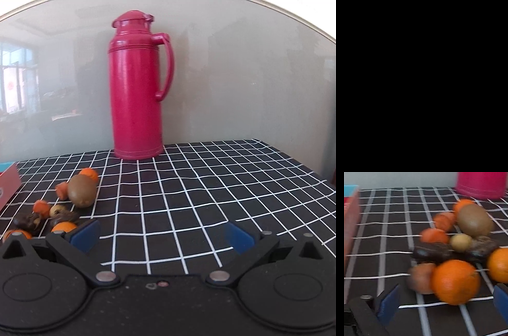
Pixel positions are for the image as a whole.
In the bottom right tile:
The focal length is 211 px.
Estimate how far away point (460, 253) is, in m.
0.270
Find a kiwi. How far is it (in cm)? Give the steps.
Pixel: (475, 220)
Edge pixels: (460, 231), (487, 213)
Size in the image = sqrt((487 - 460)**2 + (231 - 213)**2) = 32 px
Real size ~ 4.7 cm
Distance from the camera = focal length * real size / size in the image = 211 * 4.7 / 32 = 31.0 cm
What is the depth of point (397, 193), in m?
0.478
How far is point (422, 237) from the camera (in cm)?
27.0
